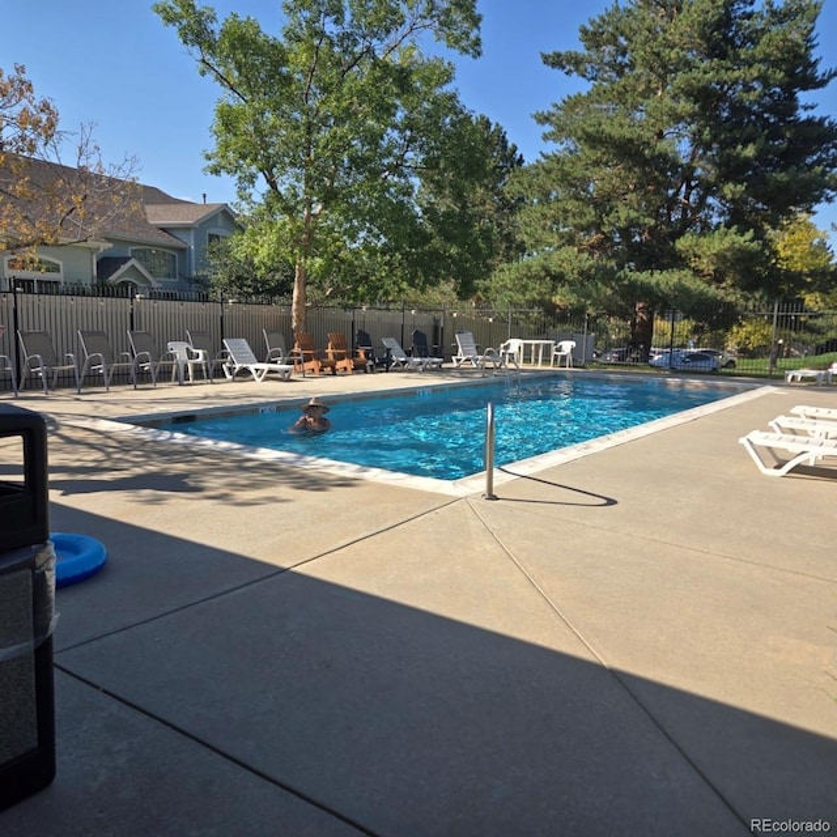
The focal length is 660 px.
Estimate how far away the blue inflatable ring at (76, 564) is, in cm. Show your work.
Endpoints: (55, 560), (107, 560)
Real size: about 27.0 cm
Size in the image = 107 - 55 = 52 px
Depth = focal length * real size / size in the image = 660 * 27.0 / 52 = 342.7 cm
